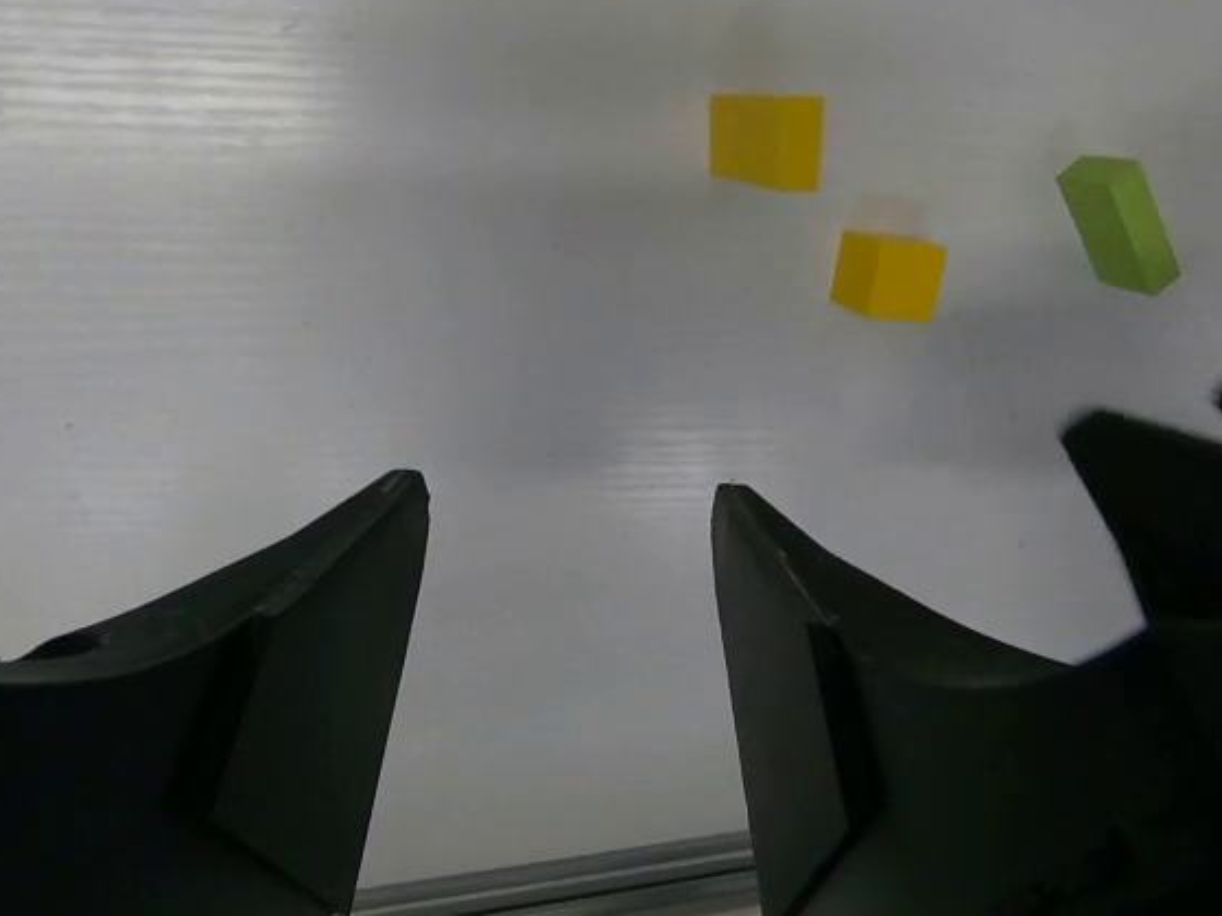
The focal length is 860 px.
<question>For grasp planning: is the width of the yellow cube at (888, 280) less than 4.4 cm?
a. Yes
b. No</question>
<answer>a. Yes</answer>
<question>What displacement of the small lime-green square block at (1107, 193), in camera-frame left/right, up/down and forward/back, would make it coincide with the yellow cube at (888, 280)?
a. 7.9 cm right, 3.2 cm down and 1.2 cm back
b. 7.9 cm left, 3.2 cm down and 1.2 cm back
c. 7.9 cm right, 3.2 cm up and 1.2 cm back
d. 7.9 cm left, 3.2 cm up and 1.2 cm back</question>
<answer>b. 7.9 cm left, 3.2 cm down and 1.2 cm back</answer>
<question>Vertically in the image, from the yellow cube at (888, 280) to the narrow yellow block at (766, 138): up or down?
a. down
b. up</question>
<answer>b. up</answer>
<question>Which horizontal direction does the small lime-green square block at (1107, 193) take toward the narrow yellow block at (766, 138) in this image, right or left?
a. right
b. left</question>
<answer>b. left</answer>
